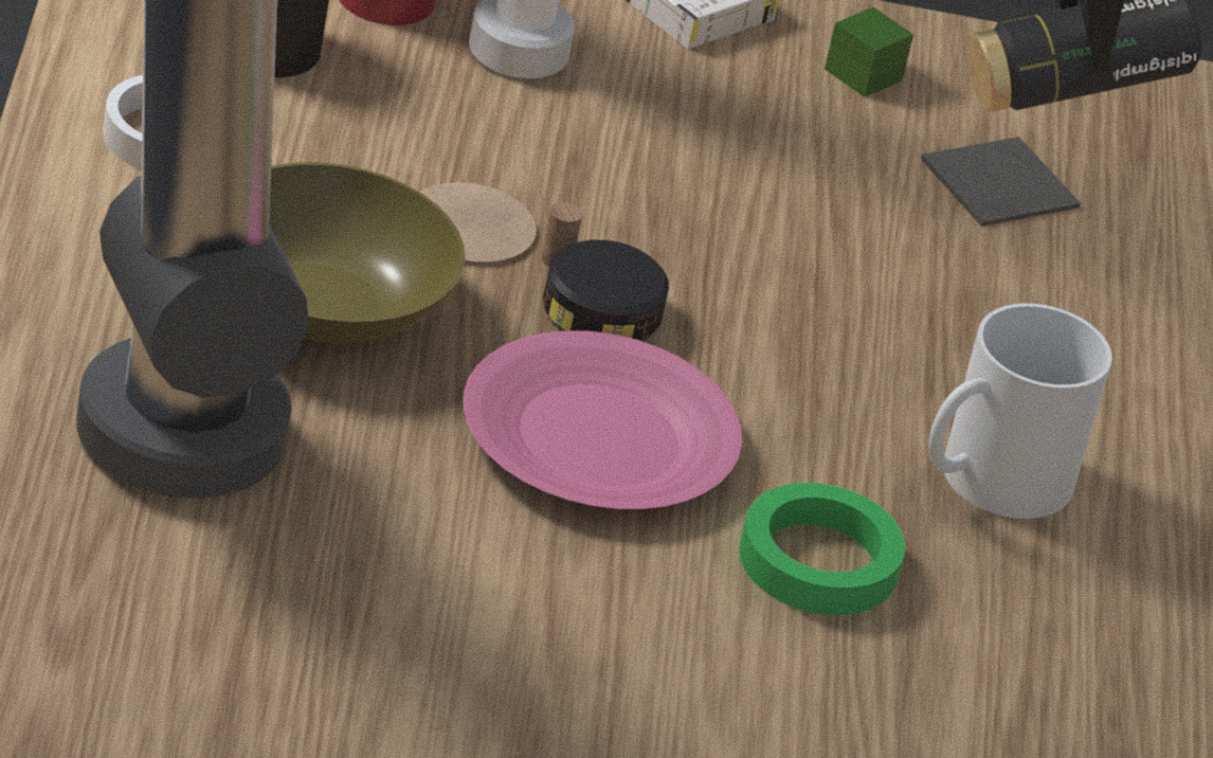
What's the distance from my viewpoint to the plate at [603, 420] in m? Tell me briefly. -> It's roughly 3.25 m from the lens.
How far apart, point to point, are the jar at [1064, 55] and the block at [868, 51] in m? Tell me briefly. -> Looks like 0.39 m.
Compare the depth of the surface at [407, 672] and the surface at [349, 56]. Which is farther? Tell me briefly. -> The surface at [349, 56] is further away.
